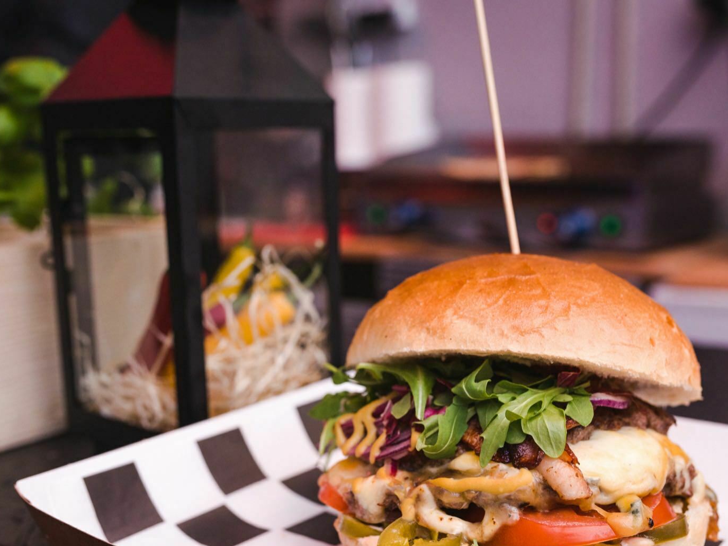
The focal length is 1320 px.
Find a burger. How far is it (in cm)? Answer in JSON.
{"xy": [517, 444], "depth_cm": 41.7}
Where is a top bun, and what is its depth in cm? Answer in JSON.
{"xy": [535, 321], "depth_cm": 41.5}
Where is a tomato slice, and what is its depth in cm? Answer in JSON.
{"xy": [567, 527], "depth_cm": 40.6}
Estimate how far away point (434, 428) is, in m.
0.426
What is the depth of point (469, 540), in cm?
41.0
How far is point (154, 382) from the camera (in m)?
0.506
